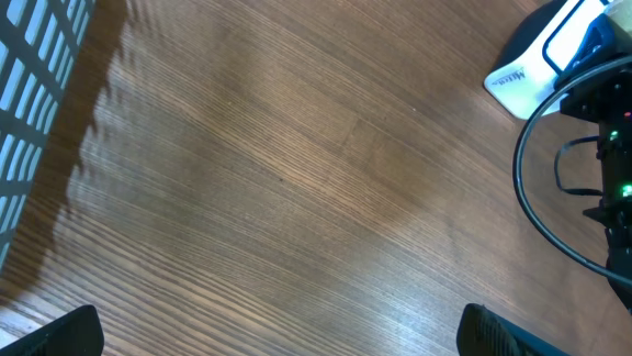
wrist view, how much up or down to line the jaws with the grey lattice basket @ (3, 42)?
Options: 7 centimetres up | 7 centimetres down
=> 7 centimetres up
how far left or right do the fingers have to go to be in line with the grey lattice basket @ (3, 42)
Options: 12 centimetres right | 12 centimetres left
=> 12 centimetres left
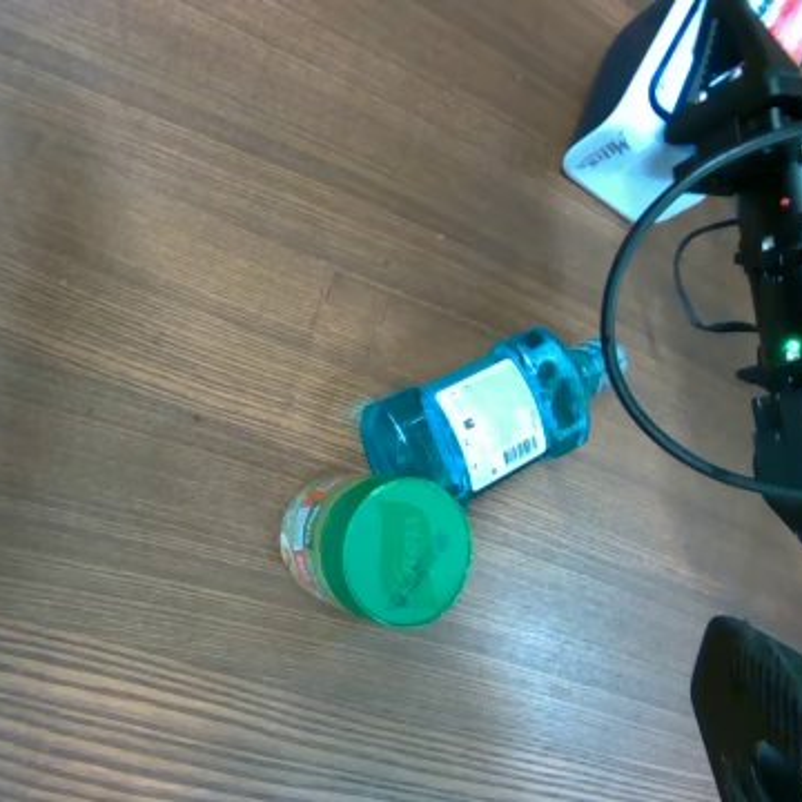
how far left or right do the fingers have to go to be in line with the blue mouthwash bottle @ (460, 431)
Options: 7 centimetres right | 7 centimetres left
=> 7 centimetres right
